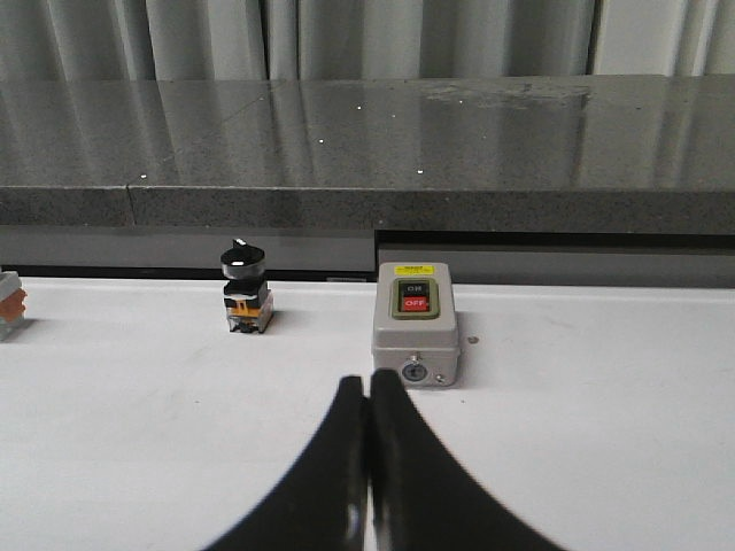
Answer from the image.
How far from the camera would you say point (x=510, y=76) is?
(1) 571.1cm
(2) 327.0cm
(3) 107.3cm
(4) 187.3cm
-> 3
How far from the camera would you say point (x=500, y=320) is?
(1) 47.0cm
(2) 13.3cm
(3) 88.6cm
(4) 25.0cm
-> 1
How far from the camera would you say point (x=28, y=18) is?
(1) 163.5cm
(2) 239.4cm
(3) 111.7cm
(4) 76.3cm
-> 3
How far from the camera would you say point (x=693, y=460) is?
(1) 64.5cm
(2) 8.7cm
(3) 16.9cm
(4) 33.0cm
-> 4
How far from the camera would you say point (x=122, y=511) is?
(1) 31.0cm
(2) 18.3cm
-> 1
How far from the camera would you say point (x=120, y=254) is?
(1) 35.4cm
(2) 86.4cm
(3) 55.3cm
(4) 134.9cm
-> 3
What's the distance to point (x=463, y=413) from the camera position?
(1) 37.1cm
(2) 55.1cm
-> 1
